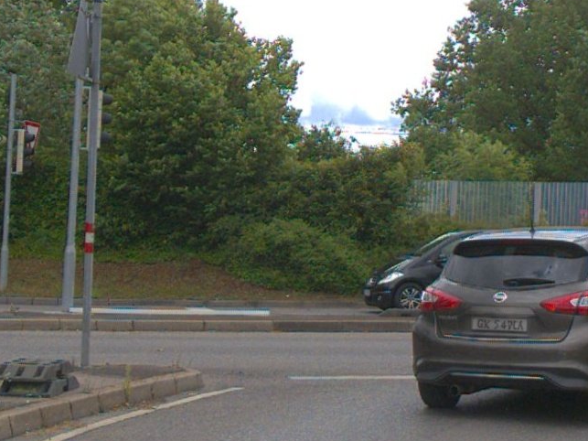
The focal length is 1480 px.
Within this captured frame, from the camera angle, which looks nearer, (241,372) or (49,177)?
(241,372)

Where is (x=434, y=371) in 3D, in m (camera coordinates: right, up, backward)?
(1.11, -1.13, -11.72)

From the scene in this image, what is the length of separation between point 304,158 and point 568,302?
77.4 feet

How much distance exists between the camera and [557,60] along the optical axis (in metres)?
62.3

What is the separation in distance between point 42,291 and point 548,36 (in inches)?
1301

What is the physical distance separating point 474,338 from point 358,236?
2088cm

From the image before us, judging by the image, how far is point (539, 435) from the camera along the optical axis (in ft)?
36.6

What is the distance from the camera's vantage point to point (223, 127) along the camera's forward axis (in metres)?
31.8

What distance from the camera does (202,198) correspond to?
107 ft

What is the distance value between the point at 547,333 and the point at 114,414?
3.43 m

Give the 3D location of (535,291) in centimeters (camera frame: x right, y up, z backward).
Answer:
(189, -53, -1164)

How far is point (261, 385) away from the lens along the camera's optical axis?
1404 centimetres

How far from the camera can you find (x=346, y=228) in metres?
32.4

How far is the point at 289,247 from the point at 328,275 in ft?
3.36

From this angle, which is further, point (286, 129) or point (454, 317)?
point (286, 129)

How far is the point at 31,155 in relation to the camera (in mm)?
30741

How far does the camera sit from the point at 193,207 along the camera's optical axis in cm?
3329

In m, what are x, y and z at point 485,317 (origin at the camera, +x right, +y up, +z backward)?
(1.49, -0.72, -11.58)

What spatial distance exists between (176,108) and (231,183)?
81.7 inches

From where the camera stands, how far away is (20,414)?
10448 mm

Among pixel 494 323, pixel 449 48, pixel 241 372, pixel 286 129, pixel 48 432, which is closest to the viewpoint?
pixel 48 432

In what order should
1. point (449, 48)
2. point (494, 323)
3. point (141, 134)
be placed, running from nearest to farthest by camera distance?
1. point (494, 323)
2. point (141, 134)
3. point (449, 48)

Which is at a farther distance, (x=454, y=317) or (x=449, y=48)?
(x=449, y=48)
